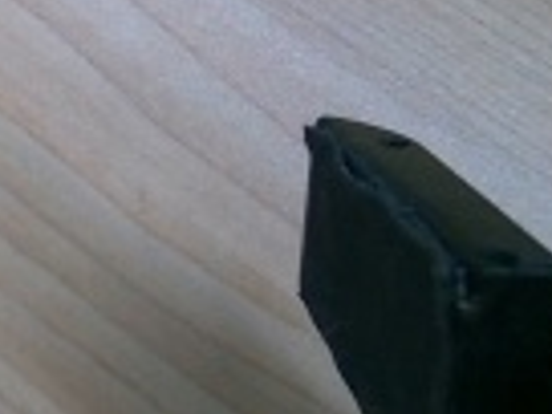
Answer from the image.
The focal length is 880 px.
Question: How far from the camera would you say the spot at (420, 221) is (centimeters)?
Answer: 8.0 centimeters

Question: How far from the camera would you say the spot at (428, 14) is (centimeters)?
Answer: 14.6 centimeters

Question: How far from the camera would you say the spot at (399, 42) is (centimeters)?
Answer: 14.4 centimeters

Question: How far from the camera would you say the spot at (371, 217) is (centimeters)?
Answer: 8.7 centimeters

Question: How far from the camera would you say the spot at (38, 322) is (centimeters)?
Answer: 12.6 centimeters

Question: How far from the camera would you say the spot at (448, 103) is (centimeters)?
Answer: 14.3 centimeters

